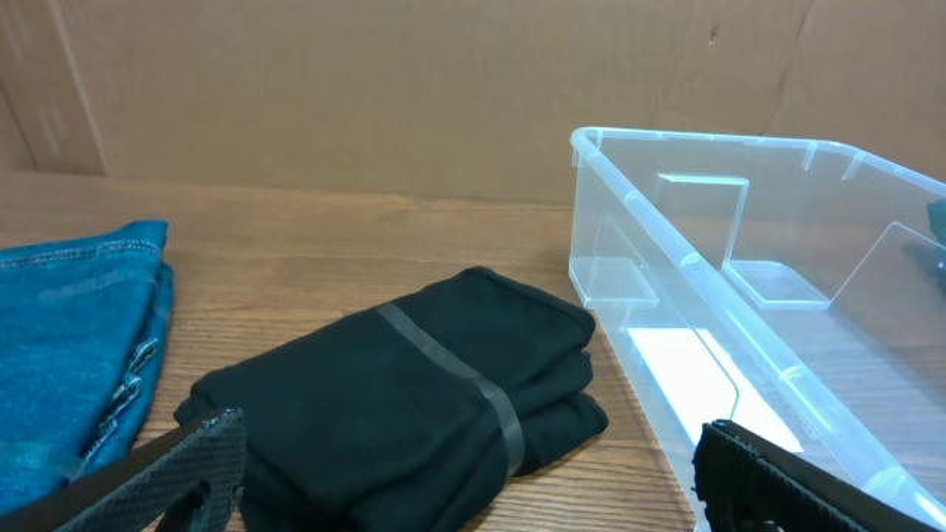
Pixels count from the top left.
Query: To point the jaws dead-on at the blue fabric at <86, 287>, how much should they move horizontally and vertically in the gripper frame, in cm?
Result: 26.6 cm to the left and 8.4 cm down
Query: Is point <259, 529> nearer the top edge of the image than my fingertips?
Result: no
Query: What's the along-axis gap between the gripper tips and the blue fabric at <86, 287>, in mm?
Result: 215 mm
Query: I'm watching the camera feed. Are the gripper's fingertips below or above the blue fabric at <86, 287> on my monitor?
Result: below
